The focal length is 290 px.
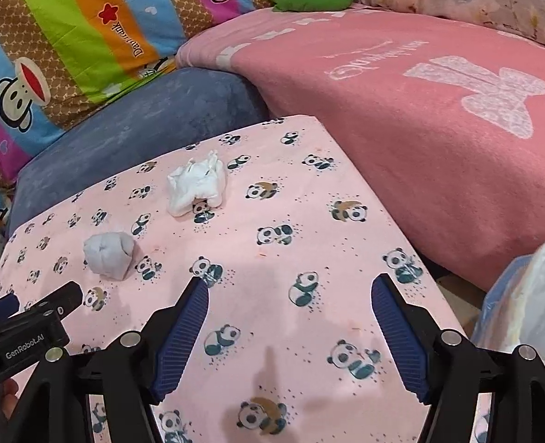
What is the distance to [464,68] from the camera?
348 mm

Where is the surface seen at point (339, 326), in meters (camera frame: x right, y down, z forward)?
(0.049, 0.078, 0.199)

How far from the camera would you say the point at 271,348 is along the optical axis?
20.0cm

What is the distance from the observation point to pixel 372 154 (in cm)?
40.3

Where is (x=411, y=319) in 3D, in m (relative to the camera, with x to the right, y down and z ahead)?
(0.045, 0.032, 0.082)

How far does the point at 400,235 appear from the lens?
238 millimetres

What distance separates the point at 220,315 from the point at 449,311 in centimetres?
18.3

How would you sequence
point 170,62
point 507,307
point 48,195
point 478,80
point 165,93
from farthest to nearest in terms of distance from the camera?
point 170,62 → point 165,93 → point 48,195 → point 478,80 → point 507,307

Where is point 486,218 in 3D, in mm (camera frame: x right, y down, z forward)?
(259, -2, 278)

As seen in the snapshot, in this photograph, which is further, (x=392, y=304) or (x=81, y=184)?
(x=81, y=184)

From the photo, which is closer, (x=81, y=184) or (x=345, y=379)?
(x=345, y=379)

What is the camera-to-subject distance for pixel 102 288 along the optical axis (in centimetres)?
27.1

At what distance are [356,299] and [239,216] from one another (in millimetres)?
147

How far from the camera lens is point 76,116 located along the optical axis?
2.323ft

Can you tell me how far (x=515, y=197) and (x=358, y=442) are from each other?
11.39 inches

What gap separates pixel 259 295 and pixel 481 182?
0.275m

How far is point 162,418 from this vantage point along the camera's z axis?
0.173 m

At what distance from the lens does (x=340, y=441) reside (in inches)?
5.61

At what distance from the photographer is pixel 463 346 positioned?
64 millimetres

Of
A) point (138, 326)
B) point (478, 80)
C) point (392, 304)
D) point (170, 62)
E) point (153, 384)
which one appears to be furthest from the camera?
point (170, 62)

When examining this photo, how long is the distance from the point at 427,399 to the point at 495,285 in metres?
0.238

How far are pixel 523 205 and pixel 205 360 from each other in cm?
35.3

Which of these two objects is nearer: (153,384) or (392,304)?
(153,384)
